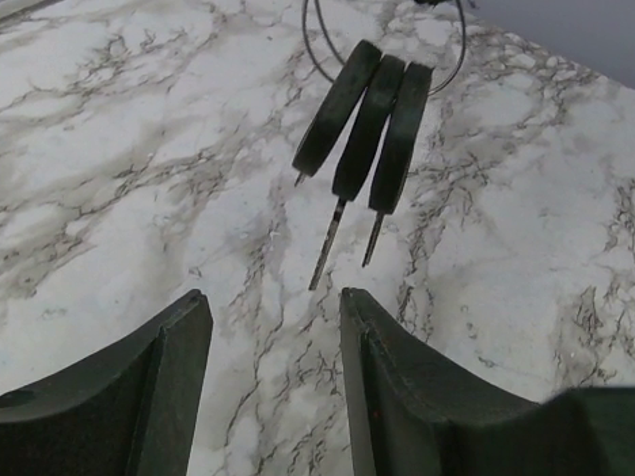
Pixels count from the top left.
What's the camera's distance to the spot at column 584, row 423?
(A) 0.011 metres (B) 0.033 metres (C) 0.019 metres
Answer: (B)
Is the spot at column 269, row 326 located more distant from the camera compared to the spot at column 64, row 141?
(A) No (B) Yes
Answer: (A)
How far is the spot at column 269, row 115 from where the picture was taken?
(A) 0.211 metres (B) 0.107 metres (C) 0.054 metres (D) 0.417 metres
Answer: (D)
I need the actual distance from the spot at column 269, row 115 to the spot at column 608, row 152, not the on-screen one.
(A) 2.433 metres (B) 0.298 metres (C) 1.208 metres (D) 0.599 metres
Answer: (B)
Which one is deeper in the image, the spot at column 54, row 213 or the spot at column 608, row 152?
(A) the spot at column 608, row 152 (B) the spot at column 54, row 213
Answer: (A)
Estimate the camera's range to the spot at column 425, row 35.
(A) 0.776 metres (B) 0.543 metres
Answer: (B)
